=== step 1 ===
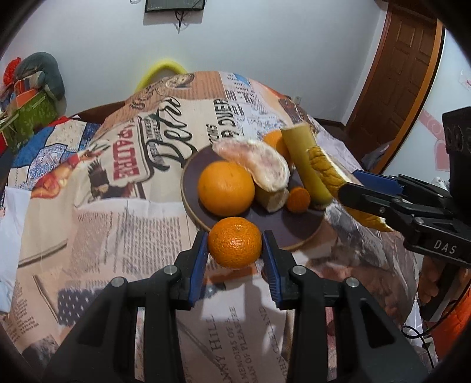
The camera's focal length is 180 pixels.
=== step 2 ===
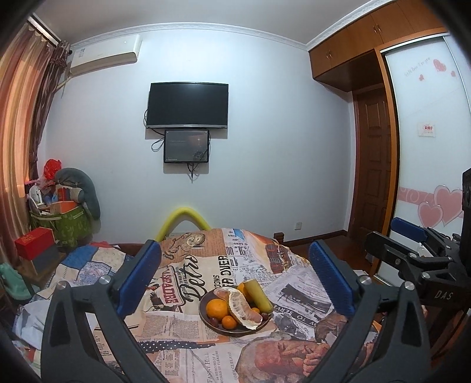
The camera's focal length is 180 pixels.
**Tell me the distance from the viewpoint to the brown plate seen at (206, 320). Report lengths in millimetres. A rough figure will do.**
It's 366 mm away.

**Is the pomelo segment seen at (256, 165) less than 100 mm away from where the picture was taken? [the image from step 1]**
no

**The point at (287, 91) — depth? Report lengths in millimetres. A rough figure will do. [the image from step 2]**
About 1735 mm from the camera.

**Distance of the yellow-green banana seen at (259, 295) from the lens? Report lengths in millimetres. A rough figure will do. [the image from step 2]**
I'd say 405 mm.

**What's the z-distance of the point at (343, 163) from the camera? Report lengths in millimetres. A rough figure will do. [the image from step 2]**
I'd say 2089 mm.

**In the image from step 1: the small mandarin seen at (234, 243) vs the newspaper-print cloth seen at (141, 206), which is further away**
That would be the newspaper-print cloth.

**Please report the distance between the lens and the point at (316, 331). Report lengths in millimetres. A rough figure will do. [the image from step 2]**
It's 310 mm away.

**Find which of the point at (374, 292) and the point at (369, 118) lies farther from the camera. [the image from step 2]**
The point at (369, 118).

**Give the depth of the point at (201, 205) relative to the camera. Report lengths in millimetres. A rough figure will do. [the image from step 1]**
The camera is 197 mm from the point at (201, 205).

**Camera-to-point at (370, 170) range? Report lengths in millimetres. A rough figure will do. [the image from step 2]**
Maybe 1792 mm.

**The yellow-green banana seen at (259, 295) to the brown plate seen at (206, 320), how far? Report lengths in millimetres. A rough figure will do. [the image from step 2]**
I'd say 152 mm.

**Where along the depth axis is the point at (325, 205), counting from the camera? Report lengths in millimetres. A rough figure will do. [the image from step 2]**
The depth is 2104 mm.

